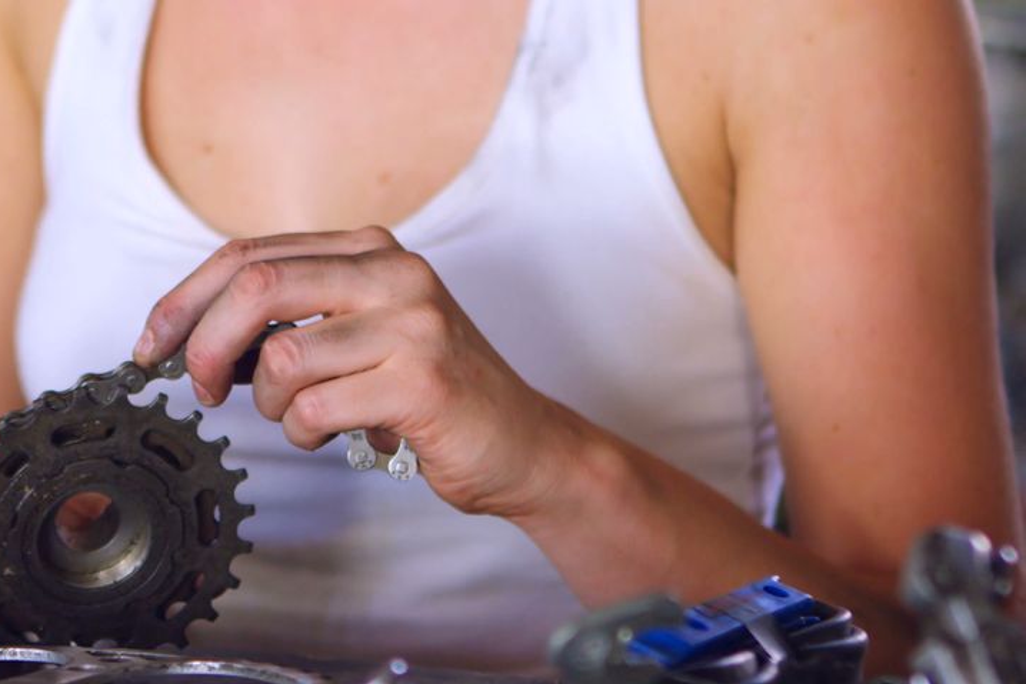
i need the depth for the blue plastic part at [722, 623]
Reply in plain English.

From where the picture was taken, the blue plastic part at [722, 623] is about 66.0 cm away.

